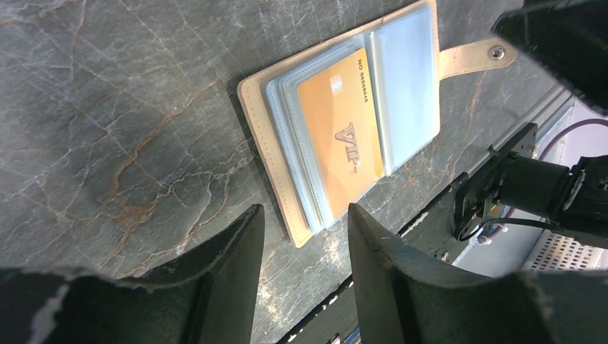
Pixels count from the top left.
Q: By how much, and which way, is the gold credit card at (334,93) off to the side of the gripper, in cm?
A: 1.6 cm to the right.
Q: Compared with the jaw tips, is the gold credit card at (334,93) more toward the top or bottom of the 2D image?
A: Top.
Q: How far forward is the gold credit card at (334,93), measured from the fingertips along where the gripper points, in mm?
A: 55 mm.
